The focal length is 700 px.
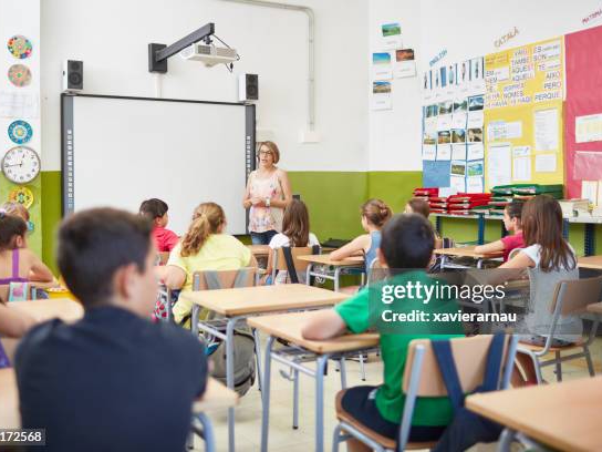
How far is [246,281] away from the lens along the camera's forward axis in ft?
12.8

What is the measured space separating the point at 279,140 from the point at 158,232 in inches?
106

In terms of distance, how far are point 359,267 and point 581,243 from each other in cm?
202

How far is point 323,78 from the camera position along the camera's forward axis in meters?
7.78

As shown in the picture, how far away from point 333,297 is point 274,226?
3725mm

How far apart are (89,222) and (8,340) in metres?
0.94

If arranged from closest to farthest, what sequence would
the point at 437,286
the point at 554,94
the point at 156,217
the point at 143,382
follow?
1. the point at 143,382
2. the point at 437,286
3. the point at 156,217
4. the point at 554,94

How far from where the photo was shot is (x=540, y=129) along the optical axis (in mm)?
6175

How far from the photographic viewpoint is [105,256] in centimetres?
140

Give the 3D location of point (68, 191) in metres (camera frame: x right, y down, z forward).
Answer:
(-2.10, -0.31, 6.34)

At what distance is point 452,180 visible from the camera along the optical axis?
7.08m

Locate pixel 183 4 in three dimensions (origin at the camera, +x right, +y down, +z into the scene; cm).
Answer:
(-116, -217, 691)

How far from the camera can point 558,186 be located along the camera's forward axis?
19.2ft

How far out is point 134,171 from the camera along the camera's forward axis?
6679 mm

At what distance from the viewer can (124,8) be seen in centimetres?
661

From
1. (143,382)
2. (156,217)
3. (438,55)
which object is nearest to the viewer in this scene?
(143,382)

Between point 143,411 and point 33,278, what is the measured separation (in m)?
2.65

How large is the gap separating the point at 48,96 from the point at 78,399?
548 cm

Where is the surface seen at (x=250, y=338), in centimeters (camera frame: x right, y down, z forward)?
(-27, 60, 376)

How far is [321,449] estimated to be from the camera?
97.4 inches

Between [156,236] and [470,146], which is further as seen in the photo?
[470,146]

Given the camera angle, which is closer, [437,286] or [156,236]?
[437,286]

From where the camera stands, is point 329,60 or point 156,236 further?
point 329,60
